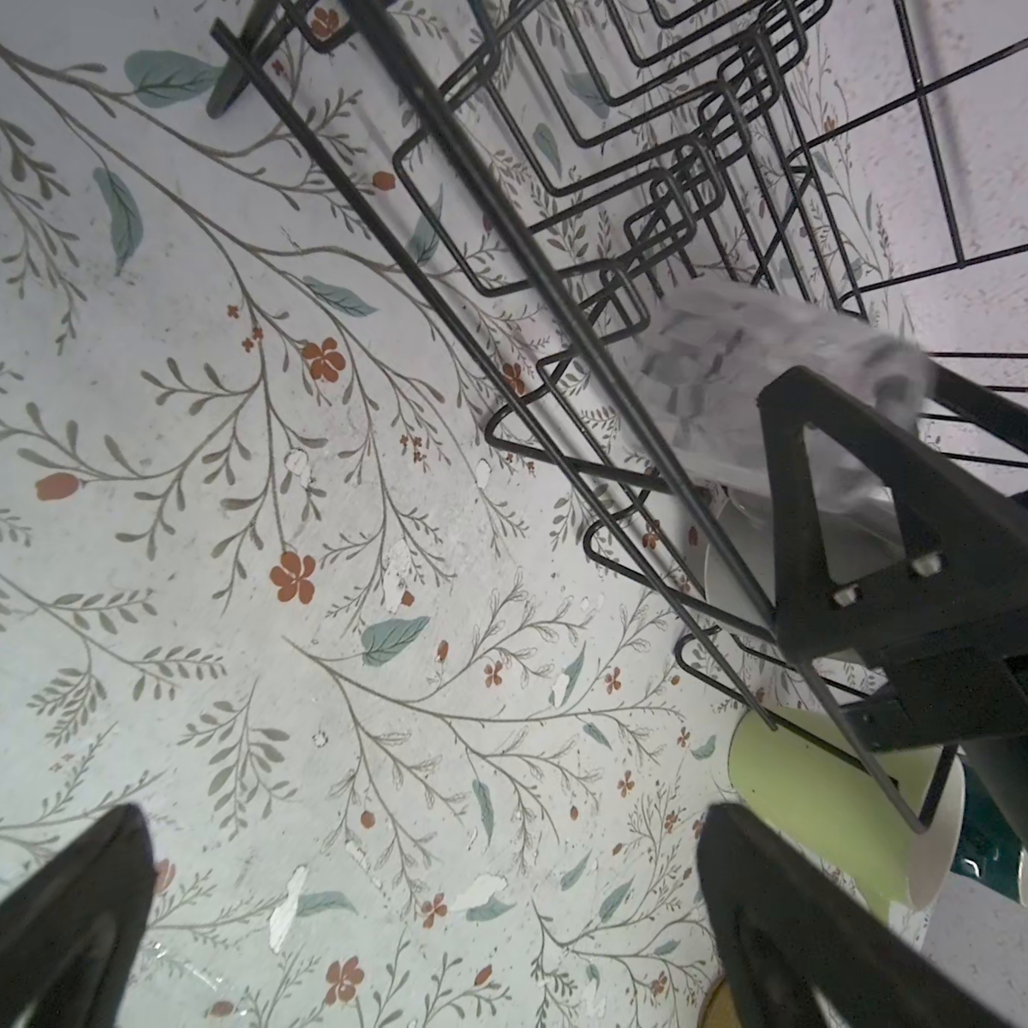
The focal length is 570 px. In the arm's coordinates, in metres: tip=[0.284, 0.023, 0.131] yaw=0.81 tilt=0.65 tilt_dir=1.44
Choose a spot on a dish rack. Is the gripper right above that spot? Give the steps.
Dish rack: pixel (708, 152)
Spot straight below the gripper: (235, 629)
Error right in the image ≈ 0.255 m
Error up in the image ≈ 0.208 m
Image right, in the arm's axes = (cos(yaw), sin(yaw)) = (cos(0.81), sin(0.81)) = (0.689, 0.724)
Image up, in the arm's axes = (-sin(yaw), cos(yaw)) = (-0.724, 0.689)
Move = error right * image right + error up * image up = 0.255 * (0.689, 0.724) + 0.208 * (-0.724, 0.689) = (0.025, 0.328) m
New position = tip + move = (0.284, 0.023) + (0.025, 0.328) = (0.309, 0.351) m
Distance to move = sqrt(0.025^2 + 0.328^2) = 0.329 m
Lined up (within 0.02 m)? 0.329 >= 0.02, so no
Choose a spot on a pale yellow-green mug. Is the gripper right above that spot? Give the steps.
Pale yellow-green mug: pixel (804, 790)
Spot straight below the gripper: (235, 629)
Error right in the image ≈ 0.315 m
Error up in the image ≈ -0.132 m
Image right, in the arm's axes = (cos(yaw), sin(yaw)) = (cos(0.81), sin(0.81)) = (0.689, 0.724)
Image up, in the arm's axes = (-sin(yaw), cos(yaw)) = (-0.724, 0.689)
Move = error right * image right + error up * image up = 0.315 * (0.689, 0.724) + (-0.132) * (-0.724, 0.689) = (0.313, 0.137) m
New position = tip + move = (0.284, 0.023) + (0.313, 0.137) = (0.597, 0.160) m
Distance to move = sqrt(0.313^2 + 0.137^2) = 0.342 m
Lined up (within 0.02 m)? 0.342 >= 0.02, so no
